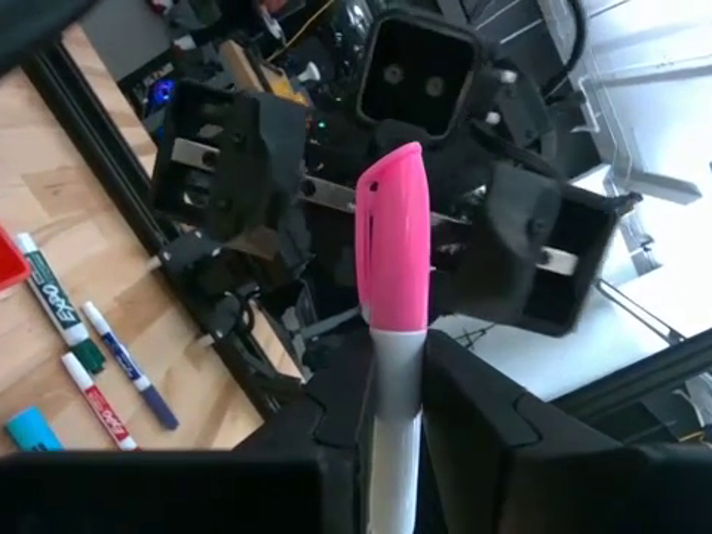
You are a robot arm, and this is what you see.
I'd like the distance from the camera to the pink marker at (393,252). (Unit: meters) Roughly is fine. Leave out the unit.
0.10
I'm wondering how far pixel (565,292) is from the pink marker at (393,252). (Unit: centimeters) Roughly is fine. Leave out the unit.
13
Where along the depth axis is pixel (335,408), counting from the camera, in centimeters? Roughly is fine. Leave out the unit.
7
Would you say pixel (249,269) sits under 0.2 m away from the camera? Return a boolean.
false
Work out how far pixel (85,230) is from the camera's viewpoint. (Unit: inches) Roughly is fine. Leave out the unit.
19
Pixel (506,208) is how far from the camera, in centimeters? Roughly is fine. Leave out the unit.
18
